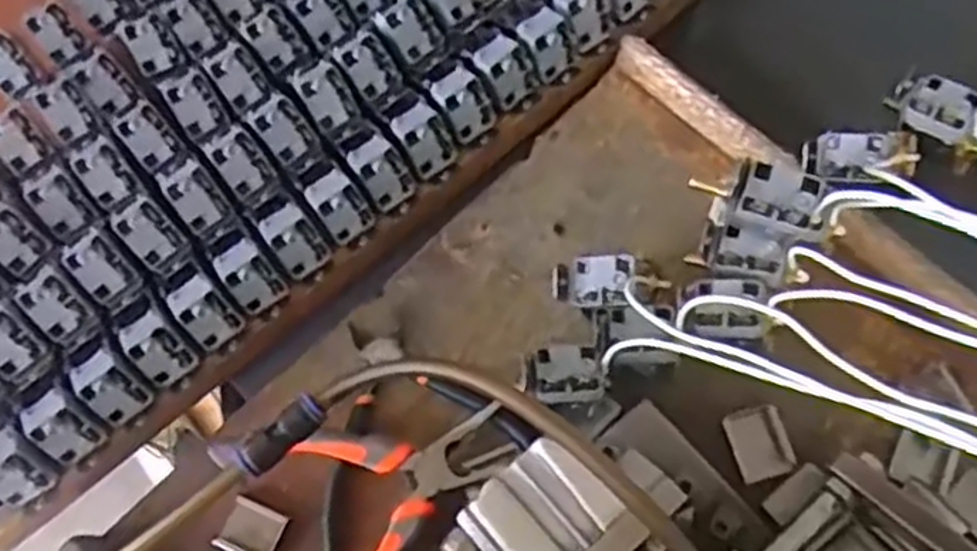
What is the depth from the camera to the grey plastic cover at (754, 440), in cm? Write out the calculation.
Opposite edges: (745, 408), (771, 478)
Physical span across the view ≈ 3.6 cm
Span in pixels = sqrt((771 - 745)^2 + (478 - 408)^2) = 75 px
Focal length ≈ 910 px
Depth = focal length * physical span / span in pixels = 910 * 3.6 / 75 = 43.7 cm
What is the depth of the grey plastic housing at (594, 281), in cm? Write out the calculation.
Opposite edges: (552, 280), (635, 274)
Physical span across the view ≈ 3.8 cm
Span in pixels = sqrt((635 - 552)^2 + (280 - 274)^2) = 83 px
Depth = focal length * physical span / span in pixels = 910 * 3.8 / 83 = 41.7 cm
